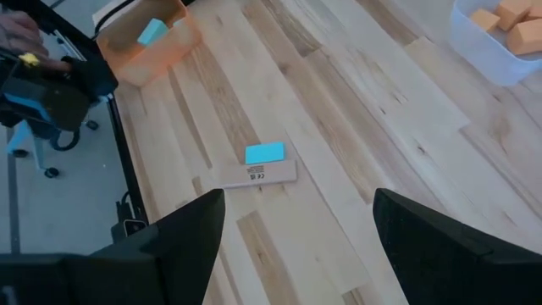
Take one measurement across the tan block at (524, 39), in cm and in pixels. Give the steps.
Physical size ≈ 3.9 cm
Edge pixels: (522, 22), (527, 52)
Size in pixels = √((527 - 522)² + (52 - 22)²) = 30 px
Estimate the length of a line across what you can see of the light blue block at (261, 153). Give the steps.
Physical size ≈ 6.2 cm
Edge pixels: (245, 155), (284, 151)
Size in pixels = √((284 - 245)² + (155 - 151)²) = 39 px
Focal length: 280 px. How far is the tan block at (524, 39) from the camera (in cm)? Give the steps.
Depth = focal length × physical size / size in pixels = 280 × 3.9 / 30 = 36.4 cm
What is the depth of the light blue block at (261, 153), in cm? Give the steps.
Depth = focal length × physical size / size in pixels = 280 × 6.2 / 39 = 44.5 cm
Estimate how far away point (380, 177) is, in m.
0.376
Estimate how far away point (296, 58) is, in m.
0.481
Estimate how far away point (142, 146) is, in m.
0.523
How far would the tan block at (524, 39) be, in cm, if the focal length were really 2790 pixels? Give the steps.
Depth = focal length × physical size / size in pixels = 2790 × 3.9 / 30 = 362.7 cm
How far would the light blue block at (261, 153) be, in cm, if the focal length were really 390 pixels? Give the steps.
Depth = focal length × physical size / size in pixels = 390 × 6.2 / 39 = 62.0 cm
